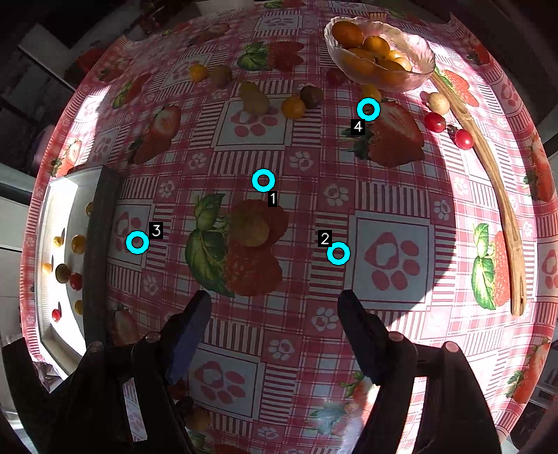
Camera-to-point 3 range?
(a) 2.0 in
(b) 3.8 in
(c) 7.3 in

c

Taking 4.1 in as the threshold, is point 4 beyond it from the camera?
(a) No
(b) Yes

b

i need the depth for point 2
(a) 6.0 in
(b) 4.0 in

a

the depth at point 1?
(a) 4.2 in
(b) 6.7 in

b

